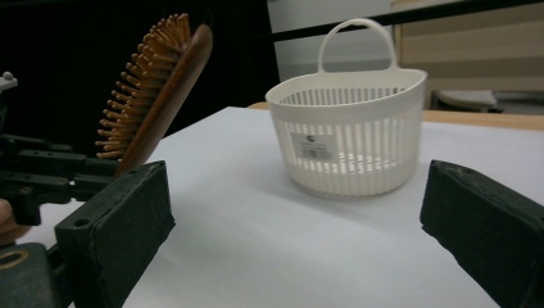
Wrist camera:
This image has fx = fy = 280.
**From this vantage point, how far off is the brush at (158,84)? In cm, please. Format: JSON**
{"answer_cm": 19.2}

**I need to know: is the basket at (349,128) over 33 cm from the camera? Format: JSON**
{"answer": false}

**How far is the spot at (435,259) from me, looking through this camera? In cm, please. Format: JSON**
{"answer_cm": 20.0}

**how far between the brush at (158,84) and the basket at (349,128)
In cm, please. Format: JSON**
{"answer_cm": 15.6}

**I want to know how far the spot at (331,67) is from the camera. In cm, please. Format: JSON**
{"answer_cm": 156.7}

